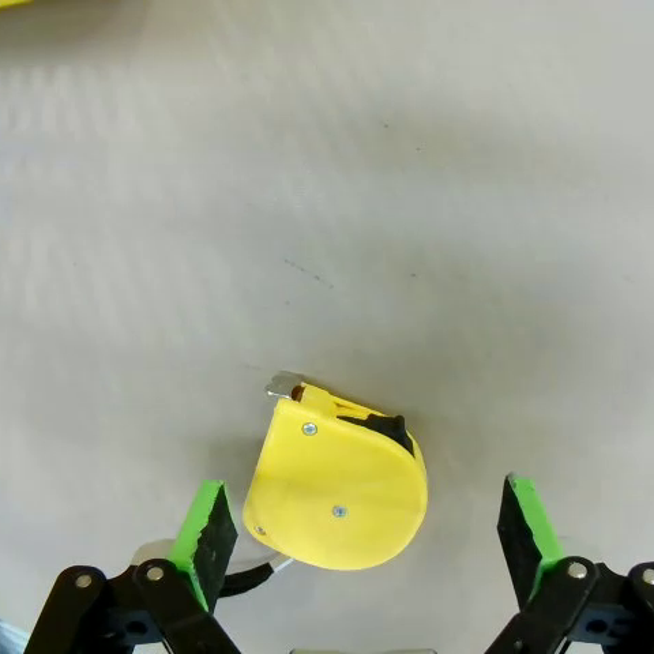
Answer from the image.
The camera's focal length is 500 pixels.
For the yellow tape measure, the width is 54mm.
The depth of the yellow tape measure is 149mm.
